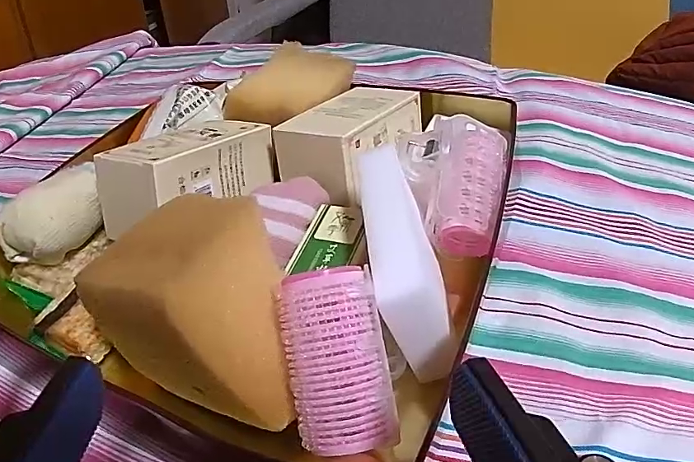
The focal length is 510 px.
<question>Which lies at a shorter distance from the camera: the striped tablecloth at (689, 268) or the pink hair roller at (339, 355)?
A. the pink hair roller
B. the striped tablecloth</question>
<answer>A.</answer>
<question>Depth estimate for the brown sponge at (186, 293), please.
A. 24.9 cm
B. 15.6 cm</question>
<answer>B.</answer>
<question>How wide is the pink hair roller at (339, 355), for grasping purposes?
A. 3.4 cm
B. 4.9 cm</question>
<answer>A.</answer>
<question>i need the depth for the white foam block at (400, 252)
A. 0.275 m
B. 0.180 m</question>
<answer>B.</answer>
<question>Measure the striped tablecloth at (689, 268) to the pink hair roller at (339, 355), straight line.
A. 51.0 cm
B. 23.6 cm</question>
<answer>B.</answer>
